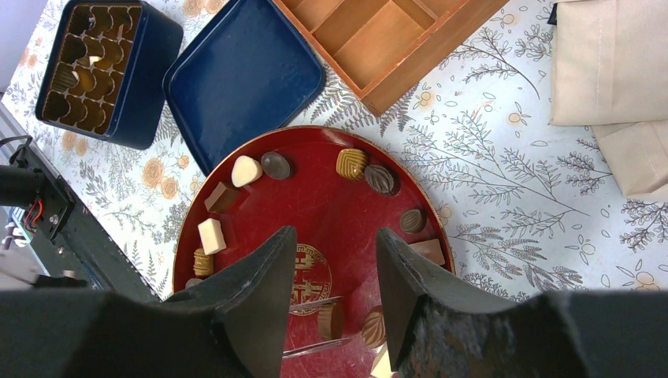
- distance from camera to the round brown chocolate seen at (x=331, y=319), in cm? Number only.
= 31
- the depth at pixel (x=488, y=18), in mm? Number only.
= 298
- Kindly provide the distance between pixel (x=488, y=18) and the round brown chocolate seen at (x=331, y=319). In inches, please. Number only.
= 12
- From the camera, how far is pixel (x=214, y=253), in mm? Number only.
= 388
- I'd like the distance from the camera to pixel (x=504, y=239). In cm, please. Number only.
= 27
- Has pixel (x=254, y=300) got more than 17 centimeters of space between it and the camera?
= no
